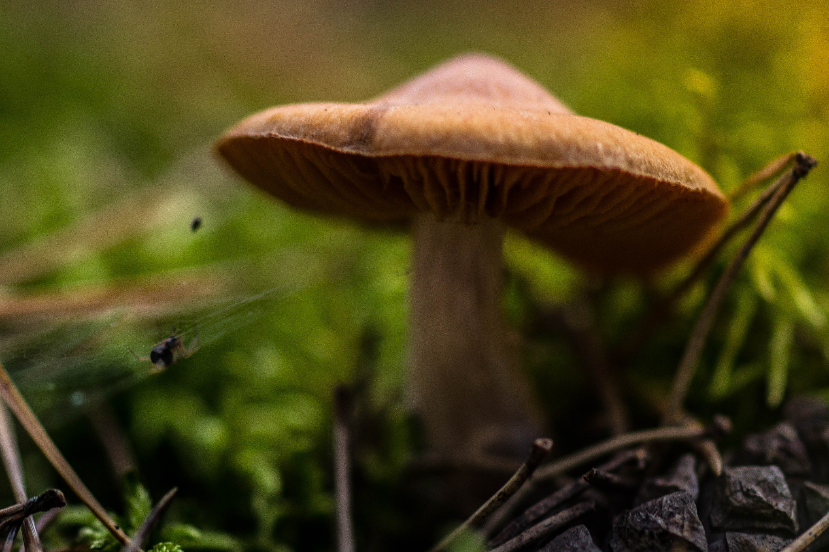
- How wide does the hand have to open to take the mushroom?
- approx. 3.7 cm
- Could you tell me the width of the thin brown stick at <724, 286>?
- approx. 0.1 cm
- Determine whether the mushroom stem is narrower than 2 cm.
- yes
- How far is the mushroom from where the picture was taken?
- approx. 5.2 cm
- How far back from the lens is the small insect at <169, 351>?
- approx. 5.2 cm
